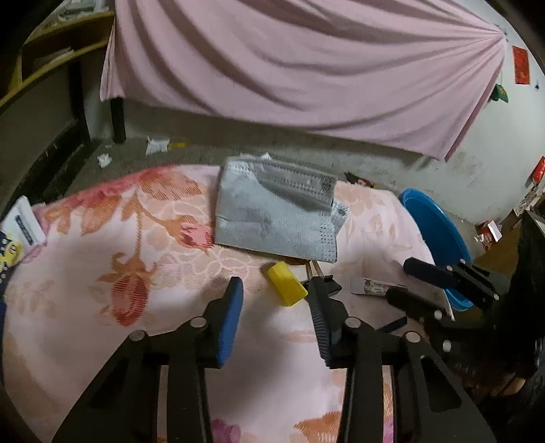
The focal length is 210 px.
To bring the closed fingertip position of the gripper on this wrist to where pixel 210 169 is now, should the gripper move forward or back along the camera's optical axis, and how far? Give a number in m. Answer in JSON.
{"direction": "forward", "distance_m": 0.043}

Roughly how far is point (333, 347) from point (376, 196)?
197 millimetres

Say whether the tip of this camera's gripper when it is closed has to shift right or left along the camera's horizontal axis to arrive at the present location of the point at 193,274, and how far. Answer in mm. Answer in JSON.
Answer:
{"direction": "left", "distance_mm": 49}

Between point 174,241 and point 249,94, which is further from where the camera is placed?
point 249,94

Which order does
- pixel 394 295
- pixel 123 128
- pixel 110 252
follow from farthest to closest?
pixel 123 128 > pixel 394 295 > pixel 110 252

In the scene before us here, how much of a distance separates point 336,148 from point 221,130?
23.17 inches

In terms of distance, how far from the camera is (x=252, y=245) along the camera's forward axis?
0.132m

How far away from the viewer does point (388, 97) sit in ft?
2.227

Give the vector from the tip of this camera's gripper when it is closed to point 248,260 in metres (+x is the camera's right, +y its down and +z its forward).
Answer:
(-0.017, -0.014, 0.011)

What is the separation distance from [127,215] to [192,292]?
0.073 meters

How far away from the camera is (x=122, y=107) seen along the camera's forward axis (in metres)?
0.682

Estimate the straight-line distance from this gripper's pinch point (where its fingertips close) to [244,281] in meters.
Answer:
0.018

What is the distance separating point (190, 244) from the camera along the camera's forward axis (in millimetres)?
132

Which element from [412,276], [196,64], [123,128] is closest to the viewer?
[412,276]

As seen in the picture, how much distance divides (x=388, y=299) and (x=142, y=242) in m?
0.188

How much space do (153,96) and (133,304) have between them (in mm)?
847

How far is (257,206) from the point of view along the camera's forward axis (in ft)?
0.445

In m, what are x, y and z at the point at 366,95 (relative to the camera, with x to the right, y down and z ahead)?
(0.391, -0.565, 0.690)

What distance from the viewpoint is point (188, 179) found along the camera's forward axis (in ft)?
0.519

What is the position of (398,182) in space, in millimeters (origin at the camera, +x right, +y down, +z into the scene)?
(831, -313, 1196)

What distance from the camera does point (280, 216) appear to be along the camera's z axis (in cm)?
13.4

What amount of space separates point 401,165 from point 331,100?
67.6 cm

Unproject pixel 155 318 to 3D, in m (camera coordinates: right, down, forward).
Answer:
(-0.065, 0.049, 0.095)

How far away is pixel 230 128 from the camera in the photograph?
898 mm

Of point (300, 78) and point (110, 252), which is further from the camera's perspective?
point (300, 78)

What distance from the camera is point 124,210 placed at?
0.123m

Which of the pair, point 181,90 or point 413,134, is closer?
point 181,90
